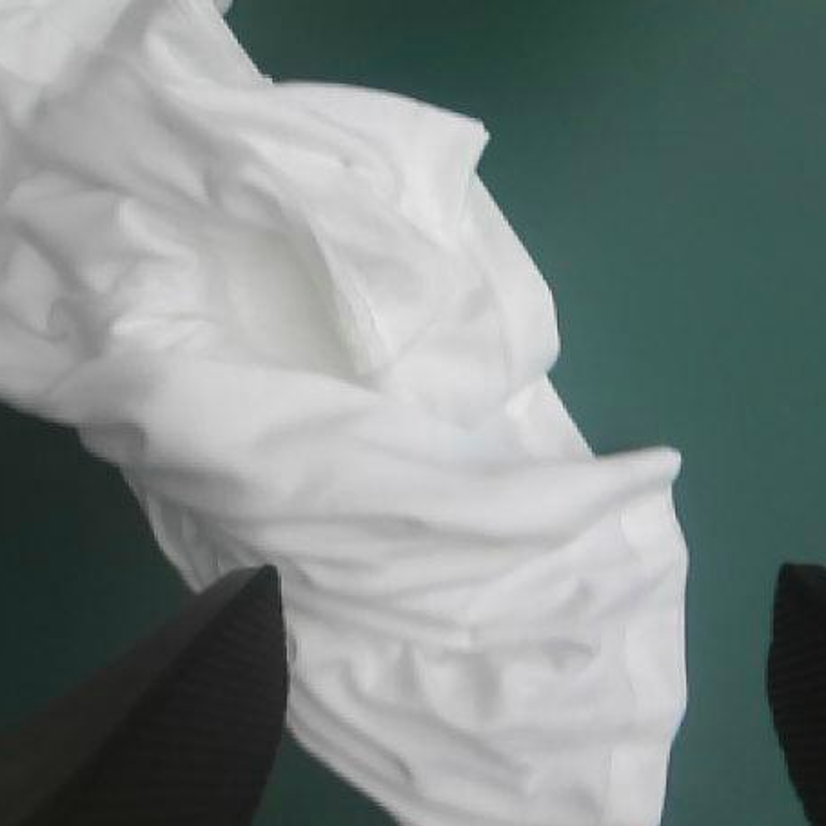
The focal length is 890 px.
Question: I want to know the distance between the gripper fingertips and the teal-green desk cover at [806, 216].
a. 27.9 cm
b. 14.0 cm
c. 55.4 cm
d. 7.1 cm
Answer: a. 27.9 cm

